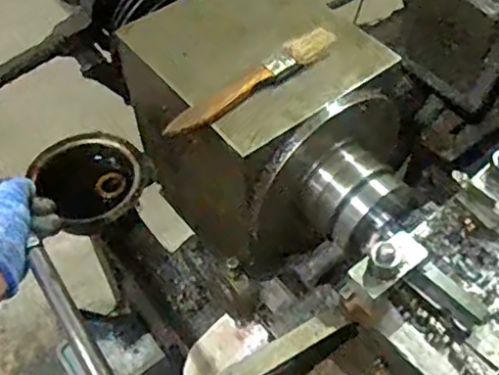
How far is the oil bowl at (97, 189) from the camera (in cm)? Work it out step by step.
Opposite edges: (56, 214), (141, 151)
Physical size across the line of sight ≈ 12.3 cm
Size in the image = sqrt((141 - 56)^2 + (214 - 151)^2) = 106 px
Focal length ≈ 620 px
Depth = focal length * physical size / size in the image = 620 * 12.3 / 106 = 71.9 cm
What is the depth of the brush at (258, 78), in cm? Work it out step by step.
Opposite edges: (163, 134), (333, 33)
Physical size across the line of sight ≈ 14.4 cm
Size in the image = sqrt((333 - 163)^2 + (134 - 33)^2) = 198 px
Depth = focal length * physical size / size in the image = 620 * 14.4 / 198 = 45.1 cm
